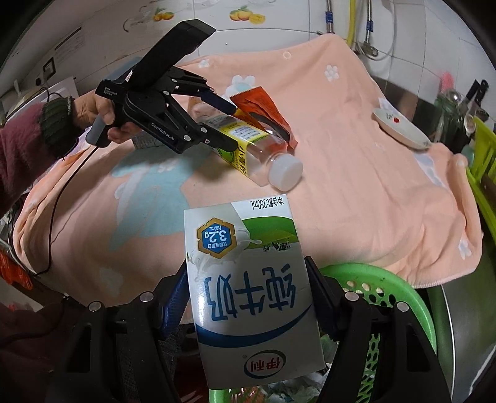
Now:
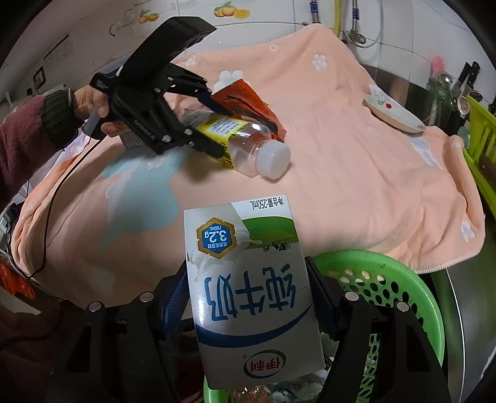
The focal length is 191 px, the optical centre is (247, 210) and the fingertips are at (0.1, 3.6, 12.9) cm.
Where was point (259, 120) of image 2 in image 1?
[273, 127]
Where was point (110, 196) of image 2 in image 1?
[120, 196]
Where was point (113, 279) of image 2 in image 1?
[121, 280]
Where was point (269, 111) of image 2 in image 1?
[283, 120]
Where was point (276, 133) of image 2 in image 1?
[288, 142]
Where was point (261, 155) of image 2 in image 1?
[274, 167]
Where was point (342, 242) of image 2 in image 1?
[345, 256]
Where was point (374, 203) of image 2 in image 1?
[378, 220]
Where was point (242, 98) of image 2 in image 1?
[260, 104]
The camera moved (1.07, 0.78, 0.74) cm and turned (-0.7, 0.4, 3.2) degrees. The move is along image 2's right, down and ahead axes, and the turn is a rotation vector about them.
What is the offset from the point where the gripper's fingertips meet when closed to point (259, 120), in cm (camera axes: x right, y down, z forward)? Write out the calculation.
Same point in image 1: (273, 127)
Lens distortion: small
With the camera's turn undone = (273, 127) rotated by (0.7, -0.4, -3.2) degrees = (267, 123)
Disparity in x = 267 - 259 = 8 px, too small to triangulate
Estimated depth ~ 22.4 cm
Right of the camera ~ 1.5 cm
Down from the camera ~ -11.6 cm
From the fingertips = (right, down, depth) - fingertips = (1.5, -11.6, 22.4) - (0.1, 3.6, 12.9) = (1.4, -15.2, 9.5) cm
Would the fingertips close on that exact spot? no
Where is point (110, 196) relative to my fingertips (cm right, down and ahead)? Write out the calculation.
Same point in image 1: (120, 196)
Lens distortion: too large to triangulate
Estimated depth ~ 23.0 cm
Right of the camera ~ -20.4 cm
Down from the camera ~ -2.1 cm
From the fingertips = (right, down, depth) - fingertips = (-20.4, -2.1, 23.0) - (0.1, 3.6, 12.9) = (-20.5, -5.7, 10.1) cm
Would the fingertips close on that exact spot? no
